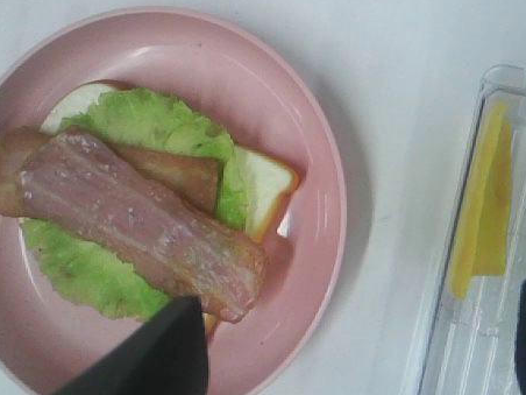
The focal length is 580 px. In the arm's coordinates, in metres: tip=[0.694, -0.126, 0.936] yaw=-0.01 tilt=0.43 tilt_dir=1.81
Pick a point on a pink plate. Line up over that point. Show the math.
Pink plate: at (193, 56)
Where the gripper would land: (380, 254)
Offset right in the picture ≈ -0.098 m
Offset up in the picture ≈ 0.103 m
Picture right, in the arm's axes = (cos(yaw), sin(yaw)) = (cos(-0.01), sin(-0.01)) = (1.000, -0.010)
Picture up, in the arm's axes = (-sin(yaw), cos(yaw)) = (0.010, 1.000)
Move = offset right × picture right + offset up × picture up = -0.098 × (1.000, -0.010) + 0.103 × (0.010, 1.000) = (-0.097, 0.104) m
Goal = tip + move = (0.694, -0.126) + (-0.097, 0.104) = (0.597, -0.022) m
Length of the move = √((-0.097)² + 0.104²) = 0.142 m
Lined up before moving (within 0.02 m)? 0.142 ≥ 0.02, so no
